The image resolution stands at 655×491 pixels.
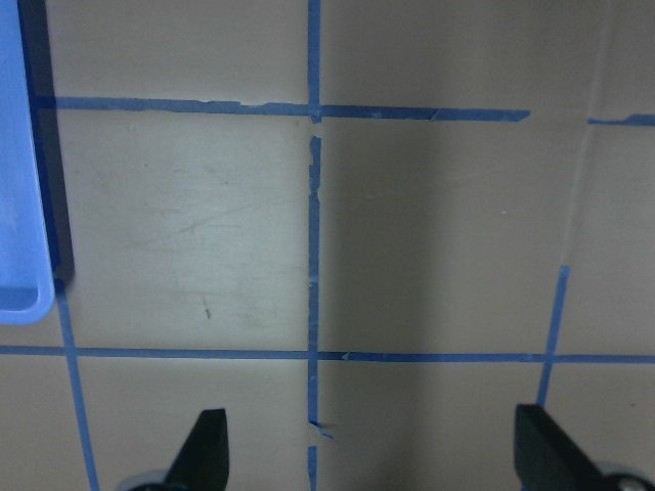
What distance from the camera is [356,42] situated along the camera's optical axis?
390 mm

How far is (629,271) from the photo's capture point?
459mm

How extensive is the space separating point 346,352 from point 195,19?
33.0 cm

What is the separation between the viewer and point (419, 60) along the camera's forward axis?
39.5cm

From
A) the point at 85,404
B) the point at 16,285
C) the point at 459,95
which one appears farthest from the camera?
the point at 85,404

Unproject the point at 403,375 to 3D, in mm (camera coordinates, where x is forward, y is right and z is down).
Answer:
(490, 76, 133)

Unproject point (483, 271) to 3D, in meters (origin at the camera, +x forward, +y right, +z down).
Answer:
(0.456, 0.147, 0.023)

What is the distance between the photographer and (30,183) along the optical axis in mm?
416

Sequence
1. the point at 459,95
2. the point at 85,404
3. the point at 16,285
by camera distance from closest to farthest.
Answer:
the point at 459,95
the point at 16,285
the point at 85,404

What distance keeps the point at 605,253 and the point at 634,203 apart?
52 millimetres

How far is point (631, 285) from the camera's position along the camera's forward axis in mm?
464

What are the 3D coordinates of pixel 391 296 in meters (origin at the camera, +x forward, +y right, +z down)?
(0.462, 0.059, 0.048)

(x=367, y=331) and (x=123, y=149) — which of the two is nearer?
(x=123, y=149)

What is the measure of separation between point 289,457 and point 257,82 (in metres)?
0.389

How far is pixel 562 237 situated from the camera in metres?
0.447

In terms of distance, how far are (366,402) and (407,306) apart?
0.383 feet

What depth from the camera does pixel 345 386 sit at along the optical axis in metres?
0.492

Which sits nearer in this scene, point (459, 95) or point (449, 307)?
point (459, 95)

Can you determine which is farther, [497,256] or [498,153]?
[497,256]

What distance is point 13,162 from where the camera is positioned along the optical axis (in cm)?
41.1

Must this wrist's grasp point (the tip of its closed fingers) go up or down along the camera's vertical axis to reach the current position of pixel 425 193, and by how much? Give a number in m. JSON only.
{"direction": "up", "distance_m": 0.106}

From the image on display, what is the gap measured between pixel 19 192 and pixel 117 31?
16.7 cm

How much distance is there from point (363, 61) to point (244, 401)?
1.153 feet

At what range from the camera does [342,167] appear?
421 mm

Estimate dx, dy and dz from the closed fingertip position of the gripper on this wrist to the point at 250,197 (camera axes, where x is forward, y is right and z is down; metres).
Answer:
(0.268, -0.085, -0.102)

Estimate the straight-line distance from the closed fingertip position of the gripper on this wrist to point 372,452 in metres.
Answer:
0.398

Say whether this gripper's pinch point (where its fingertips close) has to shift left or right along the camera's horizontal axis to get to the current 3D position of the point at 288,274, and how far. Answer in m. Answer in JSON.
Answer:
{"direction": "left", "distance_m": 0.053}
